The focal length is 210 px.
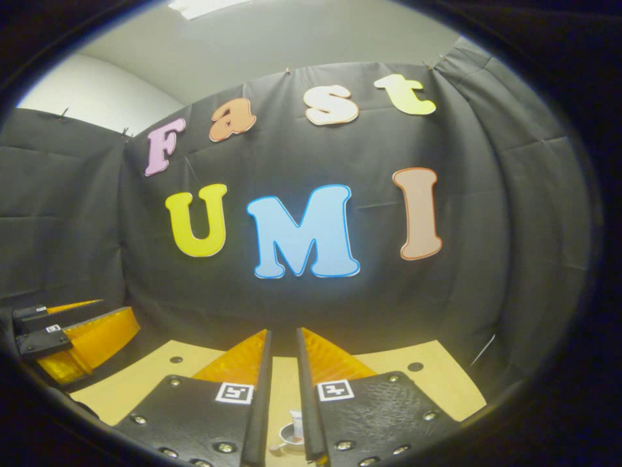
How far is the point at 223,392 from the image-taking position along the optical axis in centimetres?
5.4

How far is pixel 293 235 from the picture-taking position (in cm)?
63.4

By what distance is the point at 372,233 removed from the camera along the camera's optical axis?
60.3 centimetres

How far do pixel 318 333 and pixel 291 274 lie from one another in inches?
10.16

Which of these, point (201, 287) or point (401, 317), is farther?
point (201, 287)

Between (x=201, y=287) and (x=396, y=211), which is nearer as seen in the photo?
(x=396, y=211)

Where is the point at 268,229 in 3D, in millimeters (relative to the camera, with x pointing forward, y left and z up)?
(645, 133, 15)

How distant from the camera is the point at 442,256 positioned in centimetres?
57.3

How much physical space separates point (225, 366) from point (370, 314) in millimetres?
619

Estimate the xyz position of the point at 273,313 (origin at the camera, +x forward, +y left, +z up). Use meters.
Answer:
(0.650, 0.120, -0.309)

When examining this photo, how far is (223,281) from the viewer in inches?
26.32

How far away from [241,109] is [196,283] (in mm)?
828

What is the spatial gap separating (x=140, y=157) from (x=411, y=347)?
5.098 feet

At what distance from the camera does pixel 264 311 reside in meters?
0.653

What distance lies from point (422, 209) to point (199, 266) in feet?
2.614

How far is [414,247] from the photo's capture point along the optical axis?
1.915 ft

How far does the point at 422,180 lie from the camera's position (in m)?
0.577

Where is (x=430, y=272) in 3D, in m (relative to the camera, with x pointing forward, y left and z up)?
(0.581, -0.390, -0.135)

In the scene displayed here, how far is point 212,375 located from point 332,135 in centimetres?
72.6

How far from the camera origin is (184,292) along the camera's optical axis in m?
0.687
